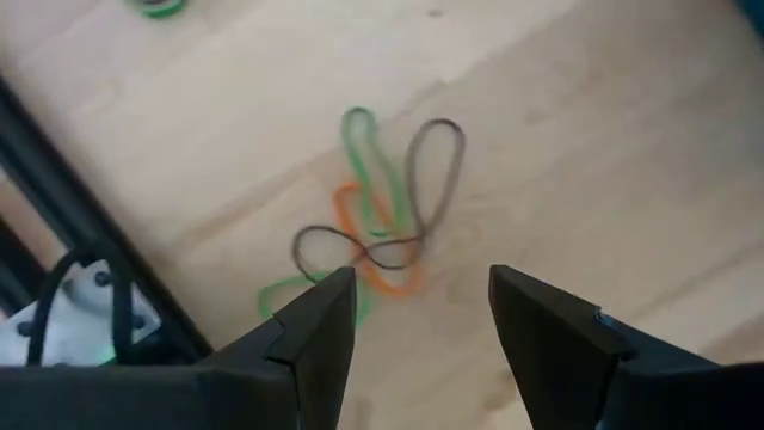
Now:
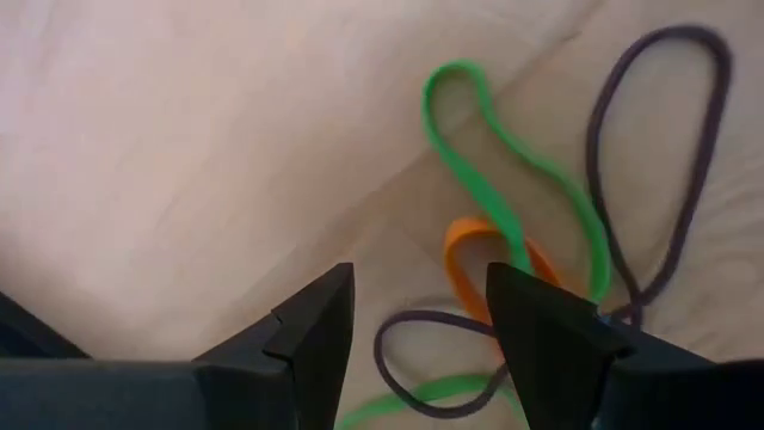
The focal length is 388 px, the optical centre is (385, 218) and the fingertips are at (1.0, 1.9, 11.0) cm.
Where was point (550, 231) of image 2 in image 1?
[388, 195]
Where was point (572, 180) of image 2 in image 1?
[400, 174]
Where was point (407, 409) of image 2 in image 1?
[305, 286]
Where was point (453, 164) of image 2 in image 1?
[350, 154]
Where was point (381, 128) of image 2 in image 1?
[321, 129]
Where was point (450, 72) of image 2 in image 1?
[359, 109]
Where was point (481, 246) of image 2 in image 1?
[357, 196]
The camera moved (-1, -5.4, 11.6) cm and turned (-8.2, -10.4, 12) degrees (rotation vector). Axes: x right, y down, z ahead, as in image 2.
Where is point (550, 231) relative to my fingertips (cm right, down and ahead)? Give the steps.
In image 1: (388, 195)
Lens distortion: small
Without the rotation = (388, 195) rotated by (8.2, 10.4, -12) degrees = (449, 130)
Parallax in x = 449 - 550 = -101 px
Pixels from centre = 449 - 385 = 64 px
Depth = (focal length × move right - pixels from centre × move ahead) / parallax = (388 × (-1) - 64 × 11.6) / (-101) = (-388 - 742.4) / (-101) = -1130.4 / (-101) = 11.2 cm
Right of the camera = (x - centre x) × depth / focal length = (550 - 385) × 11.2 / 388 = 4.8 cm
Down from the camera = (y - centre y) × depth / focal length = (231 - 218) × 11.2 / 388 = 0.4 cm
From the fingertips = (right, down, depth) - fingertips = (4.8, 0.4, 11.2) - (1.0, 1.9, 11.0) = (3.8, -1.5, 0.2) cm
Between the fingers? maybe
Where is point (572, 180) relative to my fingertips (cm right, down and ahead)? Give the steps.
In image 1: (400, 174)
Lens distortion: small
Without the rotation = (400, 174) rotated by (8.2, 10.4, -12) degrees = (457, 105)
Parallax in x = 457 - 572 = -115 px
Pixels from centre = 457 - 385 = 72 px
Depth = (focal length × move right - pixels from centre × move ahead) / parallax = (388 × (-1) - 72 × 11.6) / (-115) = (-388 - 835.2) / (-115) = -1223.2 / (-115) = 10.6 cm
Right of the camera = (x - centre x) × depth / focal length = (572 - 385) × 10.6 / 388 = 5.1 cm
Down from the camera = (y - centre y) × depth / focal length = (180 - 218) × 10.6 / 388 = -1.0 cm
From the fingertips = (right, down, depth) - fingertips = (5.1, -1.0, 10.6) - (1.0, 1.9, 11.0) = (4.1, -2.9, -0.4) cm
Between the fingers? no
